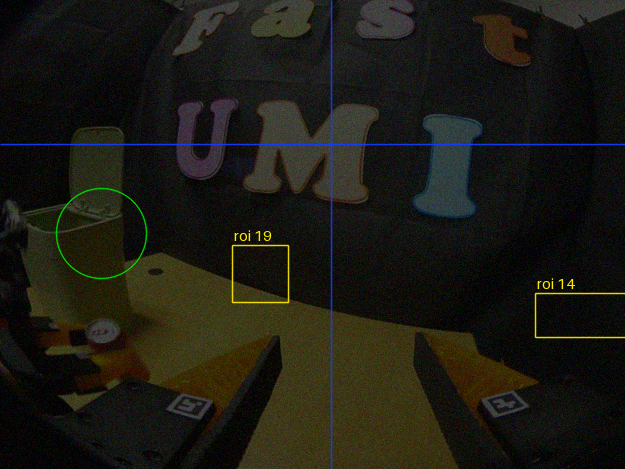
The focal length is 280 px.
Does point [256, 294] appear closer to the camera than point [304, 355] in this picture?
no
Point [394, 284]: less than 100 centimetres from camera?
yes
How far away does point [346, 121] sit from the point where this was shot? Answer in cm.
70.2 centimetres
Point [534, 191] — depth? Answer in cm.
56.8 centimetres
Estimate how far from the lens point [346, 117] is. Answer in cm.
70.1 centimetres
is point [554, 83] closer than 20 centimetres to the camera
no
